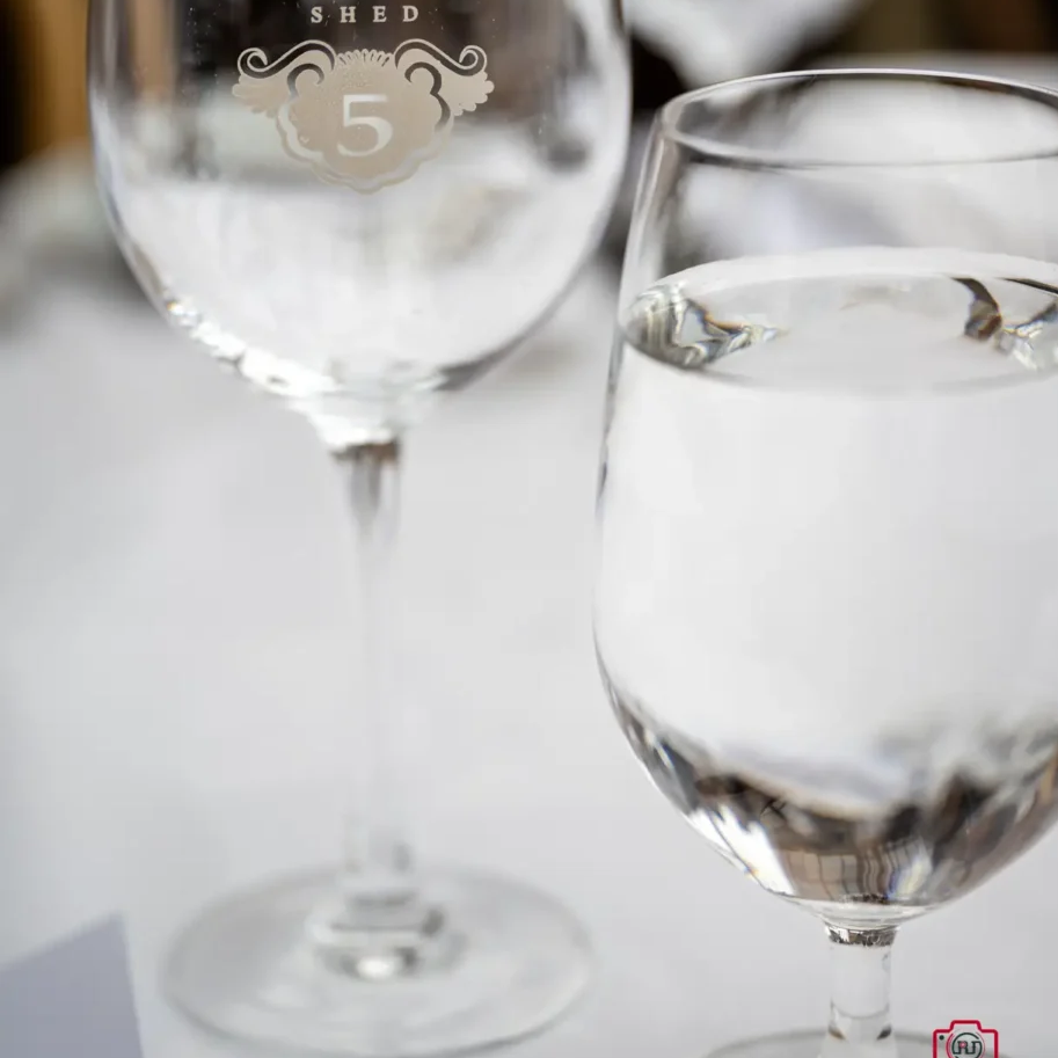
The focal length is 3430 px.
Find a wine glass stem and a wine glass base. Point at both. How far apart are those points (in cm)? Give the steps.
Wine glass stem: at (376, 753), depth ≈ 58.1 cm
Wine glass base: at (395, 1013), depth ≈ 55.4 cm
Gap across the image ≈ 3.9 cm
Depth gap = 58.1 − 55.4 = 2.7 cm
Distance = √(gap across the image² + depth gap²) = √(3.9² + 2.7²) = 4.7 cm
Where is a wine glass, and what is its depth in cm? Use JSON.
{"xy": [358, 199], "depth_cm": 53.7}
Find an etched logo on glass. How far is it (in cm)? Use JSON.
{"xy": [363, 106], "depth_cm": 52.7}
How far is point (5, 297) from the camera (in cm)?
80.5
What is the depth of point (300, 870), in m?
0.597
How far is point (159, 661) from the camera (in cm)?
65.7
